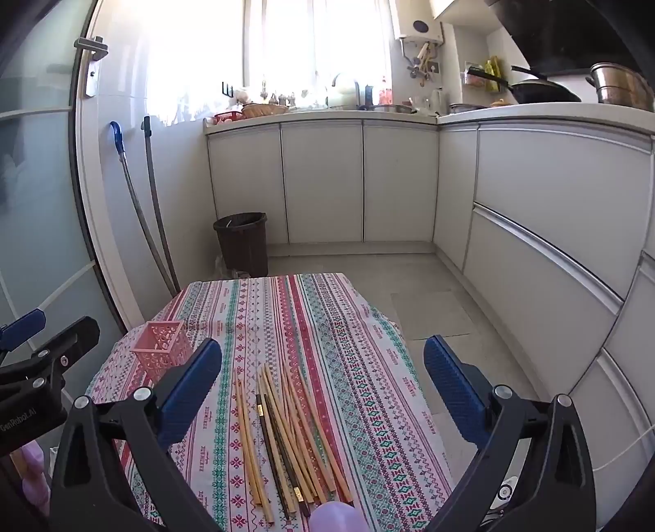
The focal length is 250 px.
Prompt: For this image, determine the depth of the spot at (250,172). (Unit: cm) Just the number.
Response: 120.3

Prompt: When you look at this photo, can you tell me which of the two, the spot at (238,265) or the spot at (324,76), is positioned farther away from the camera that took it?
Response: spot at (324,76)

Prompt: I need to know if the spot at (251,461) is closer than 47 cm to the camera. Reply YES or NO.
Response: YES.

